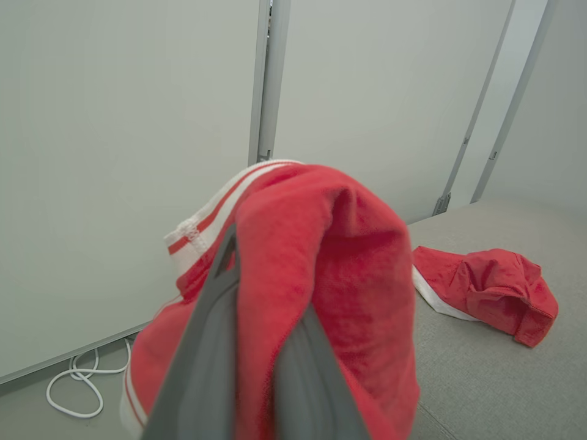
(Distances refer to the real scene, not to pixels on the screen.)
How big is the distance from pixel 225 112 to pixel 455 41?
88.8 centimetres

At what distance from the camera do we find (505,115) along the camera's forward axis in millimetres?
1308

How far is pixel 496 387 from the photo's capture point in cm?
40.3

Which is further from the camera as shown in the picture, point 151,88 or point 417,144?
point 417,144

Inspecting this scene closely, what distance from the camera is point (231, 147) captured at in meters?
0.687

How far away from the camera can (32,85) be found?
1.321 feet

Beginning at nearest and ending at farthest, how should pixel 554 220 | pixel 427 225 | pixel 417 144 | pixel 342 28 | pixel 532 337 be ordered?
1. pixel 532 337
2. pixel 342 28
3. pixel 427 225
4. pixel 554 220
5. pixel 417 144

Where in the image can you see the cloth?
(333, 263)

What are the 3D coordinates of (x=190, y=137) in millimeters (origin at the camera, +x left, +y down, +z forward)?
(219, -176, 611)

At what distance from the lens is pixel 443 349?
1.464 feet

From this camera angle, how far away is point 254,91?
0.665 m

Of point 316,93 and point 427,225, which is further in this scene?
point 427,225

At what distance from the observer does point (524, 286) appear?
434 millimetres

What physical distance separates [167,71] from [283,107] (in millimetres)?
292

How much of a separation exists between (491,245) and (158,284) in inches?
31.26

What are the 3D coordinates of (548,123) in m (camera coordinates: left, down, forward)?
(-0.966, -0.369, 1.189)

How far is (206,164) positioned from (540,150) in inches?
51.38

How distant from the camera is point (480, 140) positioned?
4.640ft
